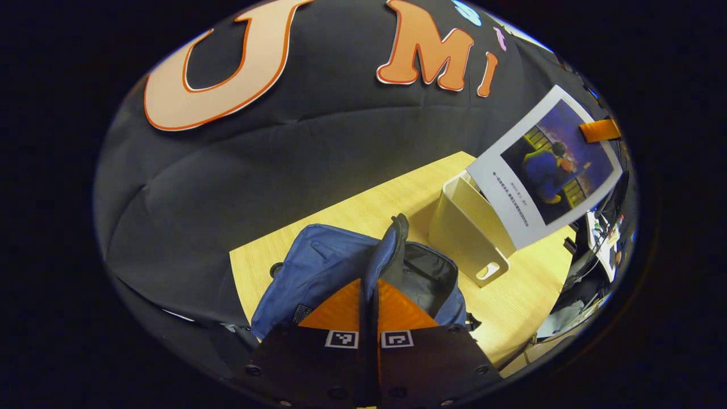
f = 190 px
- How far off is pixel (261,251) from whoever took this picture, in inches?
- 17 inches
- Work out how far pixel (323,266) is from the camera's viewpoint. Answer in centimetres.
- 33 centimetres
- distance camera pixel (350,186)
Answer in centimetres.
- 53 centimetres
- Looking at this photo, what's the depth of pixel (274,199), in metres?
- 0.39 metres
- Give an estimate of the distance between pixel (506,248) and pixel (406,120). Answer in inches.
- 18 inches
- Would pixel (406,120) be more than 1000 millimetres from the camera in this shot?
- no
